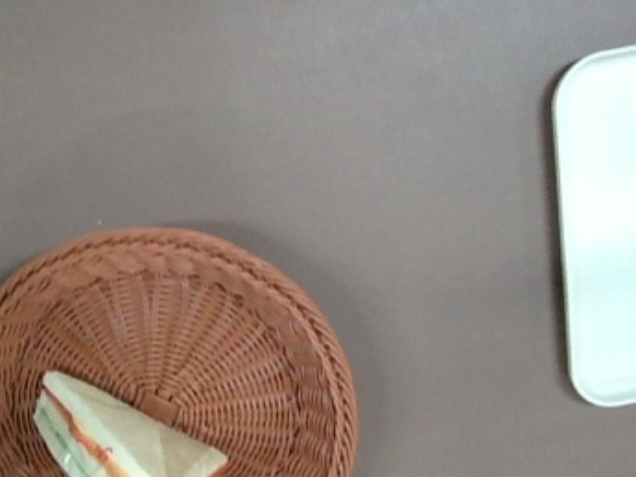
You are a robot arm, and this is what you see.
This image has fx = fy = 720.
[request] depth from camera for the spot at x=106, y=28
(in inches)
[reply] Approximately 19.5 inches
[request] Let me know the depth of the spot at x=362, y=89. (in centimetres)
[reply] Approximately 52.8 centimetres
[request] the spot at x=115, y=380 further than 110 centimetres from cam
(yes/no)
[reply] No
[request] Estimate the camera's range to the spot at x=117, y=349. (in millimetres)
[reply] Approximately 513 millimetres
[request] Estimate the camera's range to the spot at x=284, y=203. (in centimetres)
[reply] Approximately 53.2 centimetres
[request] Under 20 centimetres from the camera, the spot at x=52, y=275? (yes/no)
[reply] No
